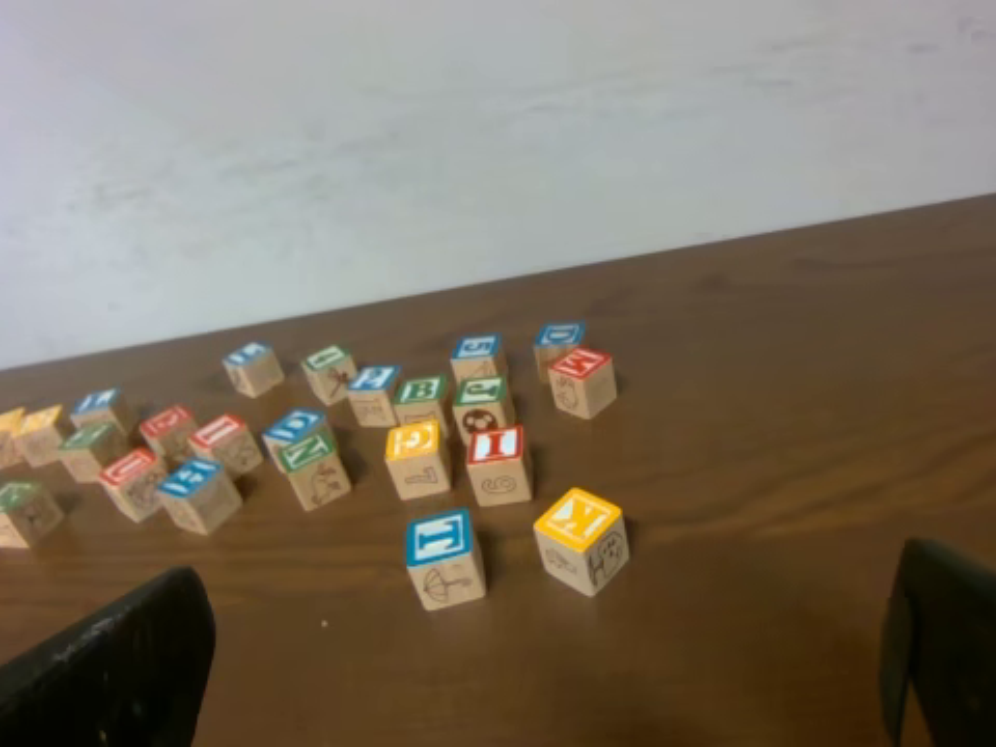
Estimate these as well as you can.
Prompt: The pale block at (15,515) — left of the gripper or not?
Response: yep

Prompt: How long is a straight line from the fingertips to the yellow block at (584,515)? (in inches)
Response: ~8.3 inches

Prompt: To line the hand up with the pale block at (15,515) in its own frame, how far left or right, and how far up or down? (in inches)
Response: 12.5 inches left, 7.0 inches down

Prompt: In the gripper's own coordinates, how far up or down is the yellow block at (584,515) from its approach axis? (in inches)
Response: 4.5 inches down

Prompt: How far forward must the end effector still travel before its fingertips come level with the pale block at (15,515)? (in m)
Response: ~0.258 meters

